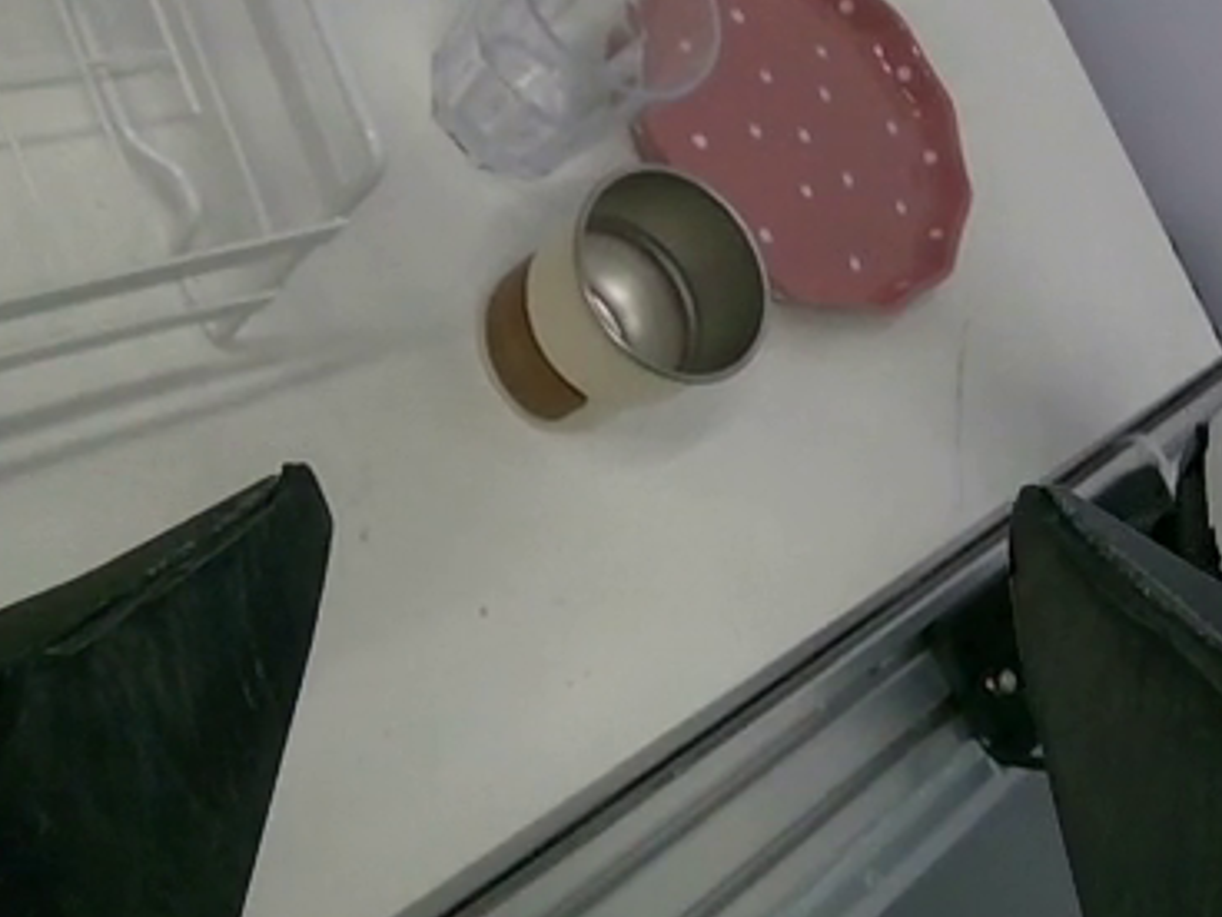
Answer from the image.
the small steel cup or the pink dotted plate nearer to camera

the small steel cup

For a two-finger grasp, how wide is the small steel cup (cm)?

10.0 cm

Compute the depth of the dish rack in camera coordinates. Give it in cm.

40.3 cm

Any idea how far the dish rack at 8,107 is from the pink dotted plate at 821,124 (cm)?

34.5 cm

